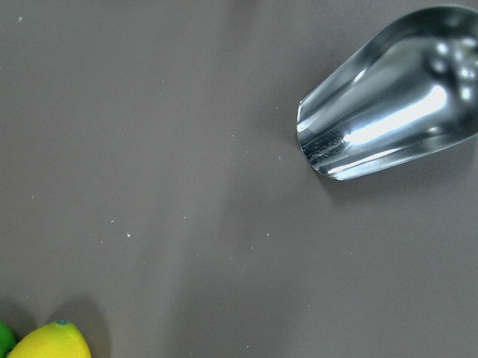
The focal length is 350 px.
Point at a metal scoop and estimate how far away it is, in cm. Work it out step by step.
Location: (399, 104)
Opposite edges: (375, 37), (415, 158)
Size in pixels = √((415 - 375)² + (158 - 37)²) = 127 px
Physical size ≈ 9.2 cm
Distance from the camera = focal length · physical size / size in pixels = 350 · 9.2 / 127 = 25.4 cm
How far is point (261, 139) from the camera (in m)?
0.28
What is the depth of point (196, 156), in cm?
29.2
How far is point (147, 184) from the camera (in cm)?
29.6
